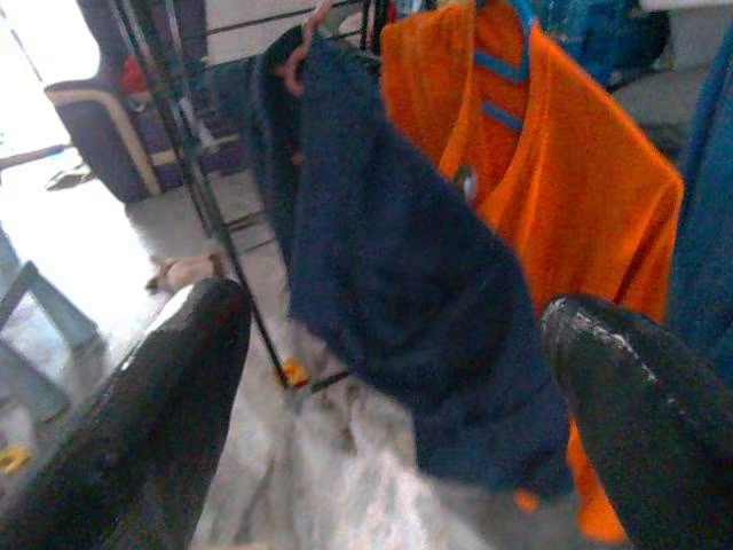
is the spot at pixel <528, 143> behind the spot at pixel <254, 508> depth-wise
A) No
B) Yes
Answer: A)
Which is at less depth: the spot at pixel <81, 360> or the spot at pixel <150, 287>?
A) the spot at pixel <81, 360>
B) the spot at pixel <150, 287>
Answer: A)
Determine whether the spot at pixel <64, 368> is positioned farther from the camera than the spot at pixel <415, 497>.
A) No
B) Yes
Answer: B)
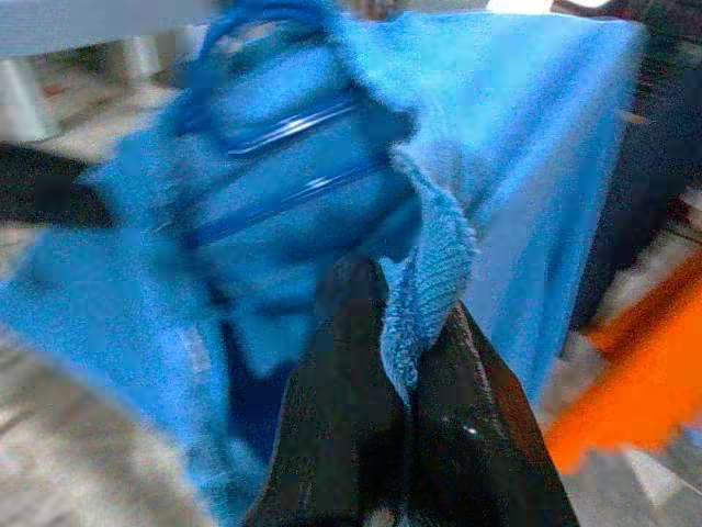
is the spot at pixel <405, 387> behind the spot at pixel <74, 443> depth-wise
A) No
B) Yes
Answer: A)
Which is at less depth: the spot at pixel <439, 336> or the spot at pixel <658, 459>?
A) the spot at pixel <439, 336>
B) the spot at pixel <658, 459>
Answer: A)
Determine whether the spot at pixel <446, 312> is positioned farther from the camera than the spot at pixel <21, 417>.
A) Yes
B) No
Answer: B)
